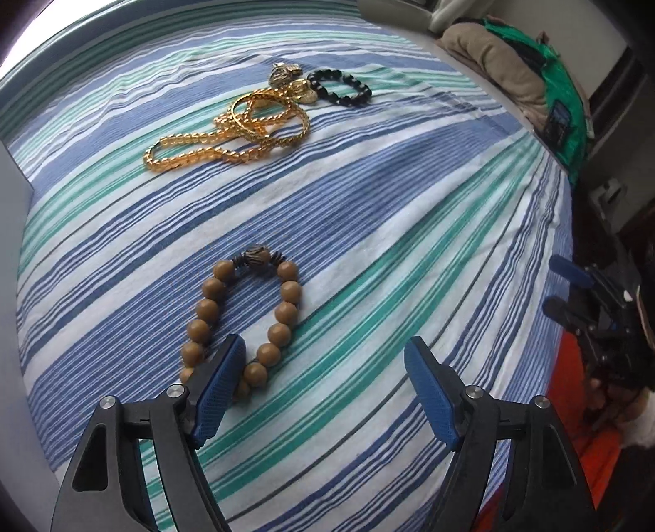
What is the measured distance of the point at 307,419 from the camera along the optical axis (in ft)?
0.342

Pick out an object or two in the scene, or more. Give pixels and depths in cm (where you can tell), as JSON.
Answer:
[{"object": "black bead bracelet", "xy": [340, 87]}, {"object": "brown wooden bead bracelet", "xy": [245, 316]}, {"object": "striped bedspread", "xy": [409, 214], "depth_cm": 16.7}, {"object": "small metal trinket", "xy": [284, 73], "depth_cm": 19.2}]

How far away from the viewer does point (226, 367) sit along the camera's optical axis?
0.277ft

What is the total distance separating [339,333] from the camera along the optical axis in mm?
125

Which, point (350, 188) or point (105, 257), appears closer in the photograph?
point (105, 257)

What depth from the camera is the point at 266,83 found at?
0.205 m

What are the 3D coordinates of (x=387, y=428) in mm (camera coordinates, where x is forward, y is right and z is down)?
(109, 31, 82)

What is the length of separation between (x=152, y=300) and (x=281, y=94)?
7.53 inches

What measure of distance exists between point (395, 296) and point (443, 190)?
10.7 centimetres

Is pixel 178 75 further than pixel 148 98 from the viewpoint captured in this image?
Yes

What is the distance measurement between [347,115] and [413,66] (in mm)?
273

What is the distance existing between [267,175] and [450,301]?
0.141m

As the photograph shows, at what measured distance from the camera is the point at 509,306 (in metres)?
0.158

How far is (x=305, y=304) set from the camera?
127 mm

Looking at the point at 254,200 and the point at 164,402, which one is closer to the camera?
the point at 164,402

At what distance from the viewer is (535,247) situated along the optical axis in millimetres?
198

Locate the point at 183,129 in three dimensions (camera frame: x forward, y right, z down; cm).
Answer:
(15.9, -11.3, -10.9)

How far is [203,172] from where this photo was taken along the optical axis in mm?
146
